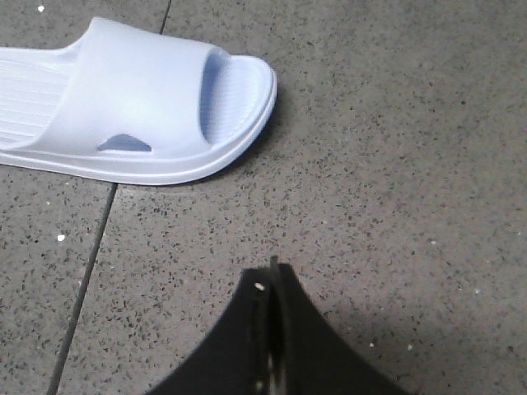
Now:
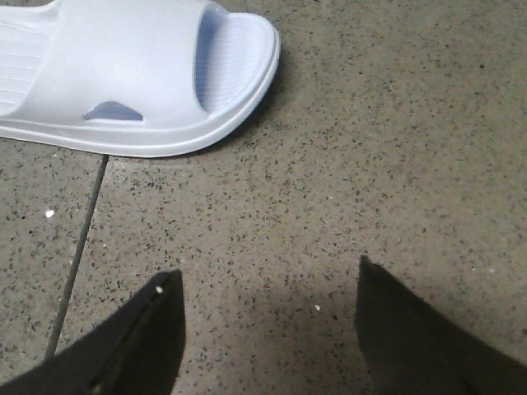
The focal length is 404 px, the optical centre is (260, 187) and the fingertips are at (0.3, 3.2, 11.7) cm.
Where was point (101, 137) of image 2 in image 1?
[112, 166]
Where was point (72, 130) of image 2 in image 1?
[85, 160]
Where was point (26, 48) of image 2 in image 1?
[46, 86]
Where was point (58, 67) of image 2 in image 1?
[76, 103]
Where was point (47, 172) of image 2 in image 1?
[60, 199]
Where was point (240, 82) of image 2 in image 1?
[240, 117]
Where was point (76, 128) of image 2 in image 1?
[89, 158]
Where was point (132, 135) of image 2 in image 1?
[141, 164]
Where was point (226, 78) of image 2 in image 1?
[228, 113]
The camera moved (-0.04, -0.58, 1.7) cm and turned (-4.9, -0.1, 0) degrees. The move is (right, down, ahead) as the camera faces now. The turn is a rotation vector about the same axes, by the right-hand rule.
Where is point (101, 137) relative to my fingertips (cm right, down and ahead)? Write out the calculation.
Match in image 1: (112, 166)
Lens distortion: small, but the point shifts too little to triangulate reliably
Estimated depth: about 23.4 cm
Right of the camera = (x - centre x) * depth / focal length = (101 - 260) * 23.4 / 404 = -9.2 cm
Down from the camera = (y - centre y) * depth / focal length = (137 - 187) * 23.4 / 404 = -2.9 cm
Offset = (right, down, depth) - fingertips = (-9.2, -2.9, 23.4) - (0.3, 3.2, 11.7) = (-9.5, -6.1, 11.7) cm
Between the fingers? no
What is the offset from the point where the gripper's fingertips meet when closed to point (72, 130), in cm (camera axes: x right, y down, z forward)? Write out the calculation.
Match in image 1: (85, 160)
Lens distortion: small
With the camera's turn undone = (85, 160) rotated by (4.9, 0.1, 0) degrees = (84, 125)
Parallax in x = 84 - 72 = 12 px
Pixels from centre = 84 - 260 = -176 px
Depth = (focal length * move right - pixels from centre * move ahead) / parallax = (404 * (-0.04) - (-176) * 1.7) / 12 = (-16.16 - (-299.2)) / 12 = 283.04 / 12 = 23.6 cm
Right of the camera = (x - centre x) * depth / focal length = (72 - 260) * 23.6 / 404 = -11.0 cm
Down from the camera = (y - centre y) * depth / focal length = (130 - 187) * 23.6 / 404 = -3.3 cm
Offset = (right, down, depth) - fingertips = (-11.0, -3.3, 23.6) - (0.3, 3.2, 11.7) = (-11.3, -6.5, 11.9) cm
Between the fingers? no
